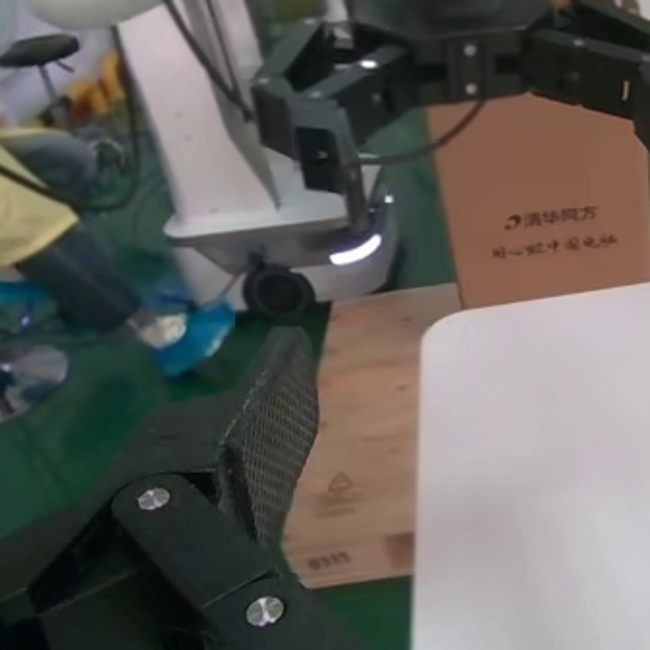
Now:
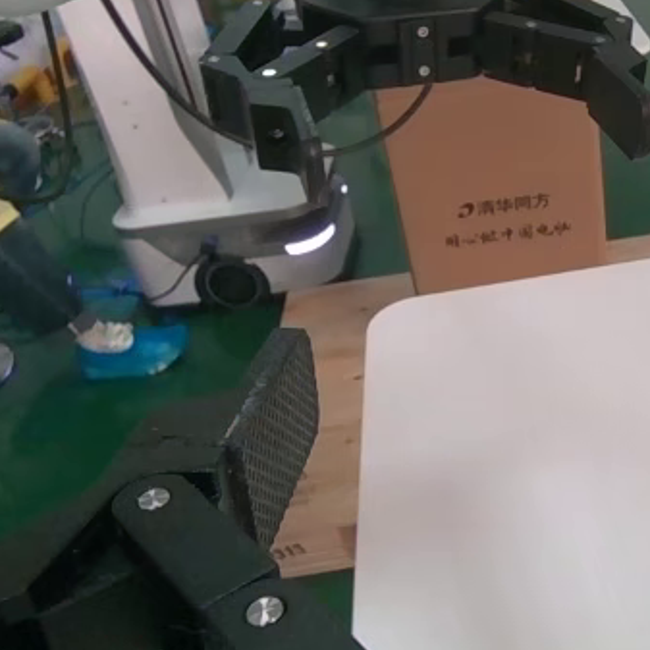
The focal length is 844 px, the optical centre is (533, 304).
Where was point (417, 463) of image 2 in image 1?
[468, 476]
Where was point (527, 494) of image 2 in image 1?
[577, 509]
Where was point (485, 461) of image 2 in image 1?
[535, 475]
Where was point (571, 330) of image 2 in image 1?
[620, 345]
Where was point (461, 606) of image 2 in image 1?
[513, 619]
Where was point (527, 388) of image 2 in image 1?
[576, 403]
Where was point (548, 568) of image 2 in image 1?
[599, 583]
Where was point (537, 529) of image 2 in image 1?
[587, 544]
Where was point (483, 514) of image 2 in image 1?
[533, 527]
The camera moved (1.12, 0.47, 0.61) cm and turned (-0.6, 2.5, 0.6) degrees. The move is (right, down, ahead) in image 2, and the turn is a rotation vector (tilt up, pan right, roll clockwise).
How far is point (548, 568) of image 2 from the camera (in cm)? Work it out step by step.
In image 1: (599, 583)
Lens distortion: small
Corrected for the turn = (599, 583) rotated by (0.6, -2.5, -0.6) degrees = (565, 572)
Parallax in x = 565 - 548 = 17 px
Pixels from centre = 565 - 533 = 32 px
Depth = (focal length * move right - pixels from centre * move ahead) / parallax = (844 * 1.12 - 32 * 0.61) / 17 = (945.28 - 19.52) / 17 = 925.76 / 17 = 54.5 cm
